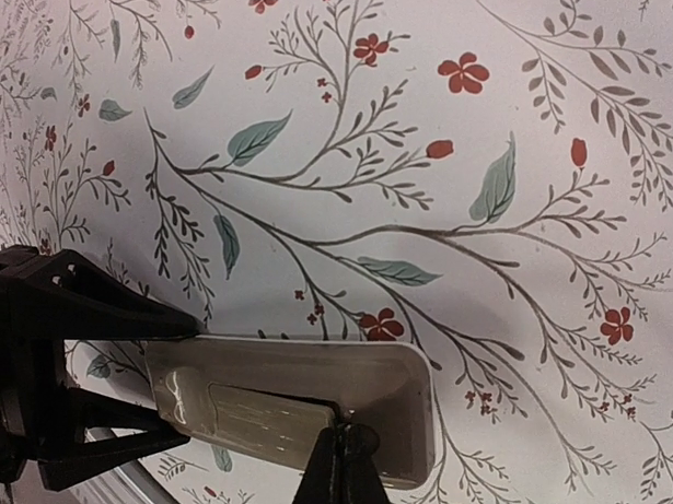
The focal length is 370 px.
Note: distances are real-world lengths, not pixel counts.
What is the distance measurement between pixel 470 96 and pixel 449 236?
0.162 feet

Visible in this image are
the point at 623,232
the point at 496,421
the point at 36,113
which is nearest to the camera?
the point at 623,232

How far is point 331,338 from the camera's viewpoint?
0.462ft

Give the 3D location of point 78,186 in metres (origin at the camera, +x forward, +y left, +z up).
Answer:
(0.187, 0.156, 0.040)

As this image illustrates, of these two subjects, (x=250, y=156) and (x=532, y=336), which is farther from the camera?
(x=250, y=156)

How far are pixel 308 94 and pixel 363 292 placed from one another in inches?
3.06

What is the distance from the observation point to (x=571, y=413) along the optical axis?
0.112 metres

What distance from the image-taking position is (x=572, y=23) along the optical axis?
0.324 ft

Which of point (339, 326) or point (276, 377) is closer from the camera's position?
point (276, 377)

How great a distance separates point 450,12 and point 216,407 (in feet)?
0.570

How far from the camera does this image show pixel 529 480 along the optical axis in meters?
0.119

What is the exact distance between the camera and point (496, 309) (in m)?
0.120

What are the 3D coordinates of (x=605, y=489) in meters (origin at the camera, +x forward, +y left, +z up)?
(0.107, -0.114, -0.101)

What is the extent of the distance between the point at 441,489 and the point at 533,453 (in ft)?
0.136

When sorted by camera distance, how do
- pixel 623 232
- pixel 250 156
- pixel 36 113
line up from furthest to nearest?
pixel 36 113
pixel 250 156
pixel 623 232

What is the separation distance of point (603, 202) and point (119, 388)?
0.259m

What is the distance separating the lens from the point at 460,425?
0.416ft

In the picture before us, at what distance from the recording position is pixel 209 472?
173 millimetres

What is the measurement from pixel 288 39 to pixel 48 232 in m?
0.204

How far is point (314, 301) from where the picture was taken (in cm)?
14.1

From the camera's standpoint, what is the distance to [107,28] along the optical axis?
0.171m

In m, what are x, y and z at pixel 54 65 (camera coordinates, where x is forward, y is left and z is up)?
(0.194, 0.206, 0.136)

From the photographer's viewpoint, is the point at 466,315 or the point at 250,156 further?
the point at 250,156
